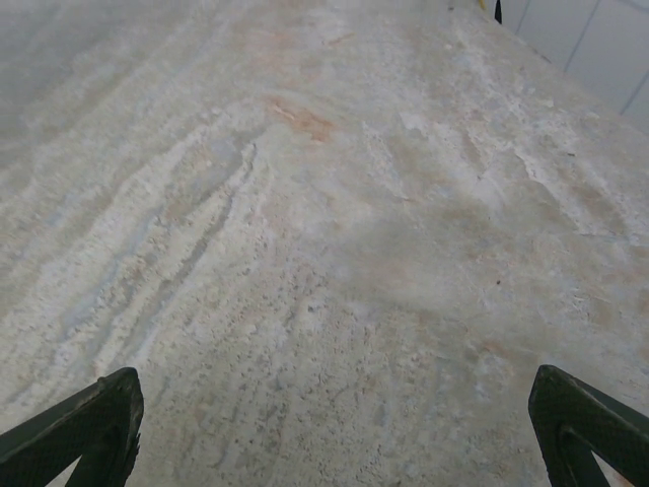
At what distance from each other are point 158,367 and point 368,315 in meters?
0.07

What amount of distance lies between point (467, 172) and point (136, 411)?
16.9cm

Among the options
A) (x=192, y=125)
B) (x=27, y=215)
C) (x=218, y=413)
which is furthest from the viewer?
(x=192, y=125)

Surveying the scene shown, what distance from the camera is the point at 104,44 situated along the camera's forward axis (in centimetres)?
28.5

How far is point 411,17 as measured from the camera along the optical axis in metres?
0.32

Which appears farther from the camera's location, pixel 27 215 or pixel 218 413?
pixel 27 215

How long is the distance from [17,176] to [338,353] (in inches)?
7.02

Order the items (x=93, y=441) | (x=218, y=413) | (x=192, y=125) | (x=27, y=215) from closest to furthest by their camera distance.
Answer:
(x=93, y=441) < (x=218, y=413) < (x=27, y=215) < (x=192, y=125)

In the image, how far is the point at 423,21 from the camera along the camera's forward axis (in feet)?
1.03

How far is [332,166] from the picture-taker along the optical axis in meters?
0.20

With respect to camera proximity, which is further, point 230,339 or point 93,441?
point 230,339

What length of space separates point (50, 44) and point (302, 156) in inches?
9.06

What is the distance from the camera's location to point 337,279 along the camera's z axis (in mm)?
152

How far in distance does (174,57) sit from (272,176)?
0.485 ft

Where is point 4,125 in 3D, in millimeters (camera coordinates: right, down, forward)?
(-180, -66, 218)

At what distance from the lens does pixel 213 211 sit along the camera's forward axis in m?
0.17

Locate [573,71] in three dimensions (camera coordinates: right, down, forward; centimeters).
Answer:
(20.9, -14.7, 33.4)

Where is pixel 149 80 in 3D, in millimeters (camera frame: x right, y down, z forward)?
(-114, -104, 250)

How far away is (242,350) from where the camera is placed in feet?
0.43

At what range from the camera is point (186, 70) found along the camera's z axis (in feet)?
0.85

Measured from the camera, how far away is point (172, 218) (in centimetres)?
17.2

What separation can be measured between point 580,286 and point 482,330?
0.05 m
